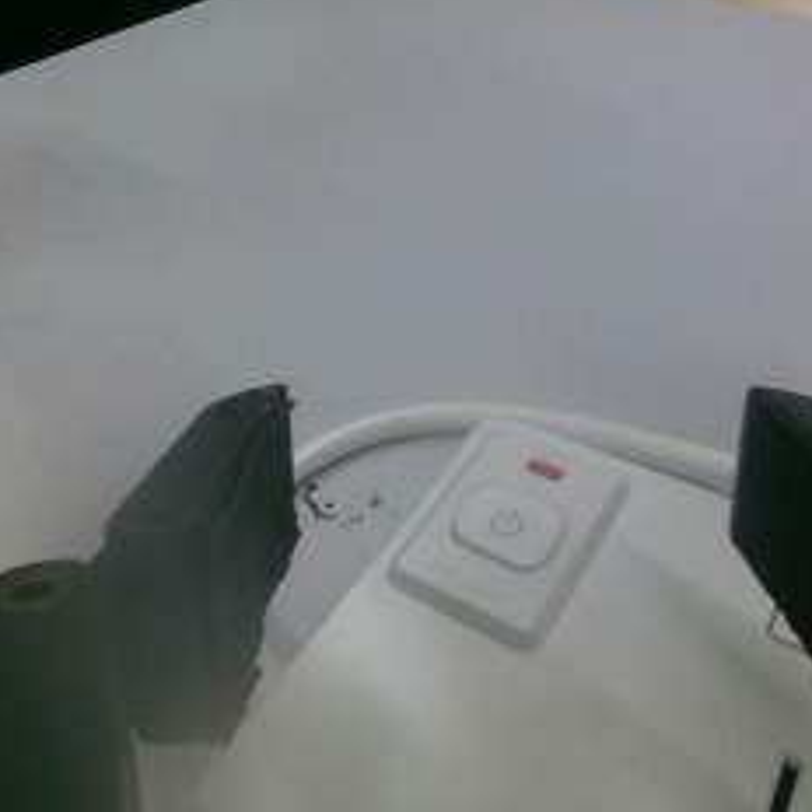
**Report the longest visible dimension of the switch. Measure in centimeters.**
about 1.9cm

